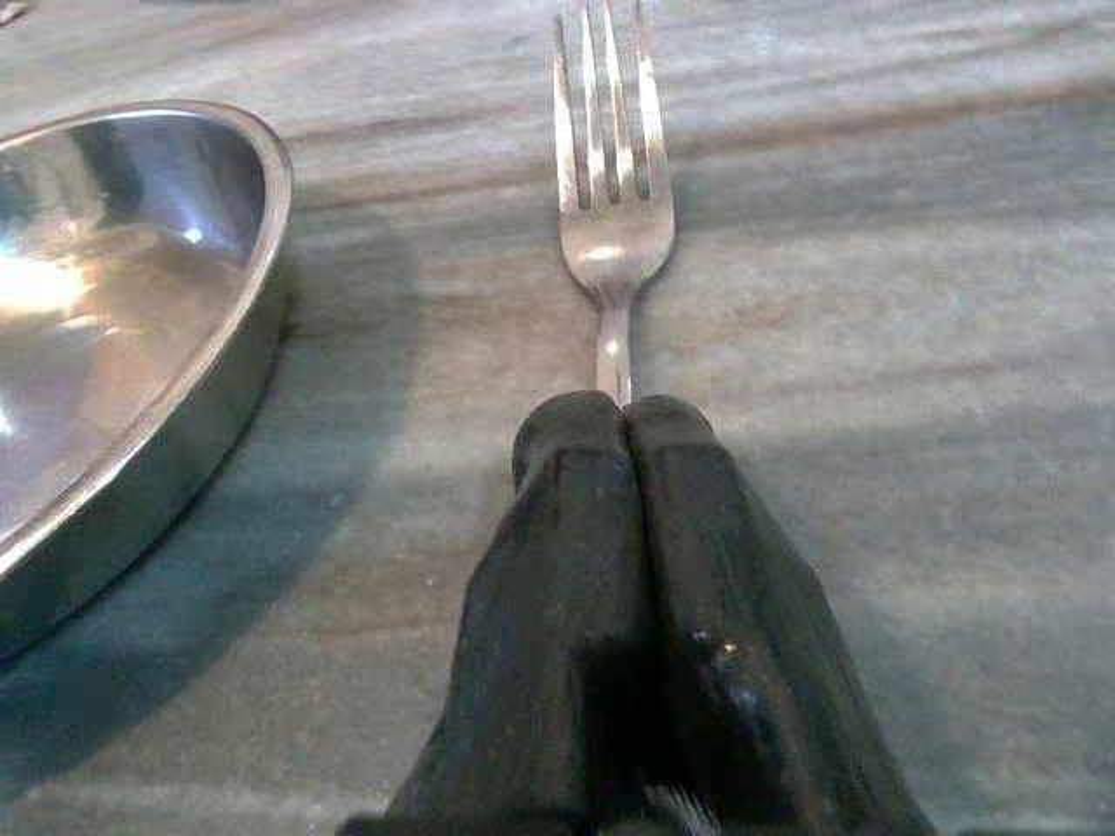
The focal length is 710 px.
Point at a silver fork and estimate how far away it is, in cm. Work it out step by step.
Location: (617, 234)
Opposite edges: (560, 205), (672, 199)
Apparent span = sqrt((672 - 560)**2 + (205 - 199)**2) = 112 px
Actual span ~ 2.3 cm
Depth = focal length * actual span / apparent span = 710 * 2.3 / 112 = 14.6 cm
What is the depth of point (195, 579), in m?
0.110
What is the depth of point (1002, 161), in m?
0.131
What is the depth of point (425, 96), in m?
0.205
